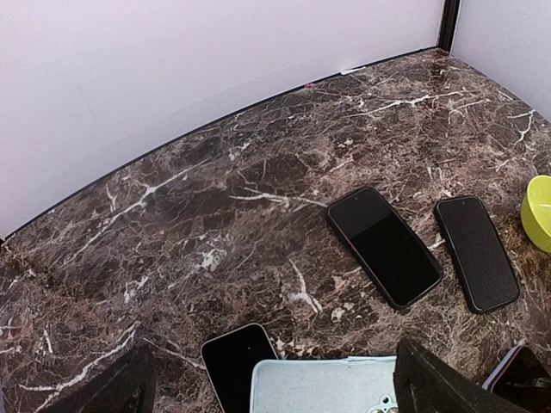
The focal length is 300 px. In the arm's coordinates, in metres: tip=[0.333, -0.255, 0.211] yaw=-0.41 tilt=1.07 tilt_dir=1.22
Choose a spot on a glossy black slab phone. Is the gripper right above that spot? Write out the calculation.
Glossy black slab phone: pixel (230, 354)
Where the gripper would land: (296, 386)
Gap right in the image ≈ -0.064 m
Gap up in the image ≈ 0.034 m
Image right, in the arm's axes = (cos(yaw), sin(yaw)) = (cos(-0.41), sin(-0.41)) = (0.917, -0.399)
Image up, in the arm's axes = (-sin(yaw), cos(yaw)) = (0.399, 0.917)
Move = gap right · image right + gap up · image up = -0.064 · (0.917, -0.399) + 0.034 · (0.399, 0.917) = (-0.045, 0.057) m
New position = tip + move = (0.333, -0.255) + (-0.045, 0.057) = (0.288, -0.198) m
Length of the move = √((-0.045)² + 0.057²) = 0.073 m
Lined up (within 0.02 m)? 0.073 ≥ 0.02, so no
